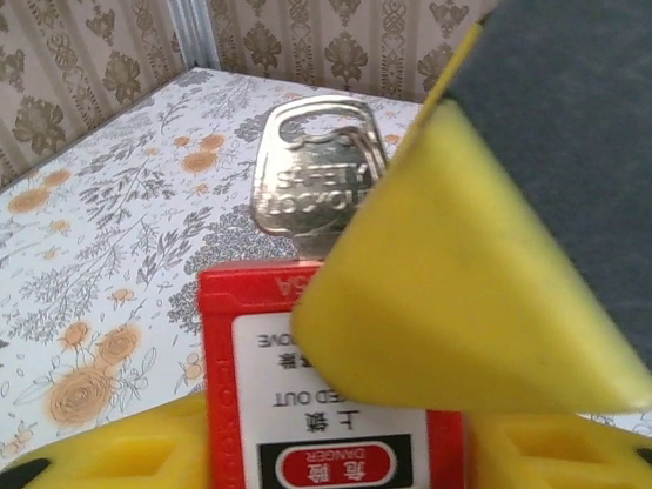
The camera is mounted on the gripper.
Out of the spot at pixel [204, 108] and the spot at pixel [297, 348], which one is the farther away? the spot at pixel [204, 108]
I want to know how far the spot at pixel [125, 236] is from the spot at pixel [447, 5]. 0.450m
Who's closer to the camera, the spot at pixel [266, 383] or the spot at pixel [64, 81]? the spot at pixel [266, 383]
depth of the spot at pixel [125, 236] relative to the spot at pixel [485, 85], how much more 0.397m
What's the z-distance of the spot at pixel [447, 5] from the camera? 0.541m
